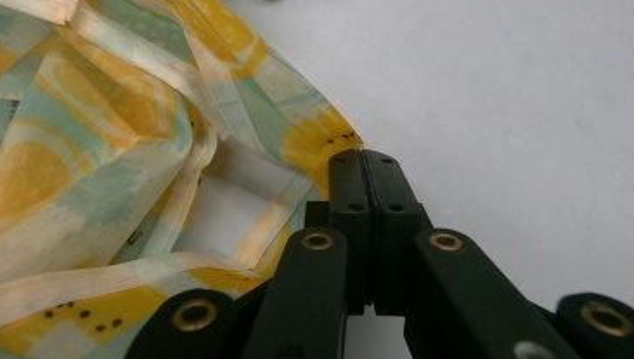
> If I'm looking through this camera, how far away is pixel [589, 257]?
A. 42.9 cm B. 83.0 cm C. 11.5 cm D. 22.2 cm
C
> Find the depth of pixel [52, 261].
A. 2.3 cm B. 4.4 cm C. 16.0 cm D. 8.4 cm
D
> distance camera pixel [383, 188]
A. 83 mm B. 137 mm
A
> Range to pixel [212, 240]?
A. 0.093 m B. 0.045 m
A
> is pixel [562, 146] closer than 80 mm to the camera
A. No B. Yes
A
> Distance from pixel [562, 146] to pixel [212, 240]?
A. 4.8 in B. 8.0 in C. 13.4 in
A
